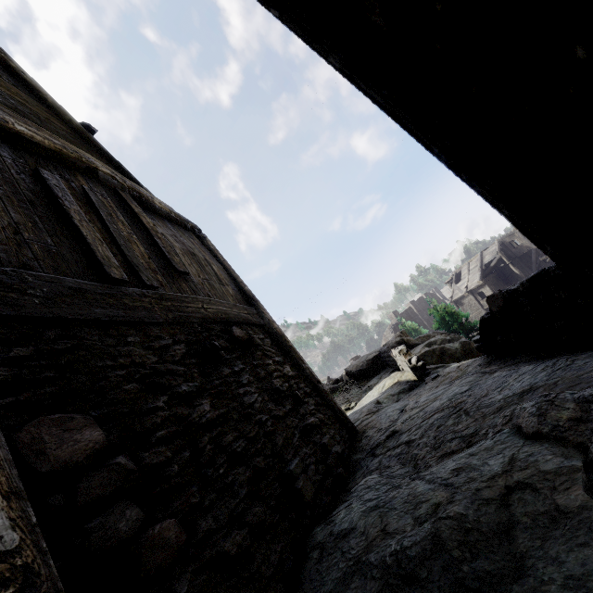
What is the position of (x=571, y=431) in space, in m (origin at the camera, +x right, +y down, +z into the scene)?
(1.72, 0.84, 1.85)

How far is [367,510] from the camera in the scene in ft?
7.28

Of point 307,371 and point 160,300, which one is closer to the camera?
point 160,300

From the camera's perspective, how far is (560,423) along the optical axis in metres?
1.95

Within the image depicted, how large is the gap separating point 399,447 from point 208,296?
3.24 metres

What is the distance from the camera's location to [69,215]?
2865mm

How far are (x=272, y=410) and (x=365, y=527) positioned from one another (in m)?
1.77

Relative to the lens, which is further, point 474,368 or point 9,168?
point 474,368

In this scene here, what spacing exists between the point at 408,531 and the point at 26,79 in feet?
22.2

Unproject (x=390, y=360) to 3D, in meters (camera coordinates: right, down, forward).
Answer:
(3.42, 2.34, 10.79)

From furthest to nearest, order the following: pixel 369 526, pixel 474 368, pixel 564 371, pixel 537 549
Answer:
pixel 474 368
pixel 564 371
pixel 369 526
pixel 537 549

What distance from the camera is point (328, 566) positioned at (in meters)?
1.93

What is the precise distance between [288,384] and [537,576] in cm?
351

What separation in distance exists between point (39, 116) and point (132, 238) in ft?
7.87

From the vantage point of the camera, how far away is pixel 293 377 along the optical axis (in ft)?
16.1

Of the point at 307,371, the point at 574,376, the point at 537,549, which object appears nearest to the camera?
the point at 537,549

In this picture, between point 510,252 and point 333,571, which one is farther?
point 510,252

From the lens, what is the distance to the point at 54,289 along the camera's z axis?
6.94 ft

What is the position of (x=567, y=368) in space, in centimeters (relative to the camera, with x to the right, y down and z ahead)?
(243, 64, 266)

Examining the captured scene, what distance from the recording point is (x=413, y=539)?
5.27ft

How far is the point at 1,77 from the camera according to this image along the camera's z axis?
3877 mm

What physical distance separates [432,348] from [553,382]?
369 inches

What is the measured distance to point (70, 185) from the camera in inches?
134
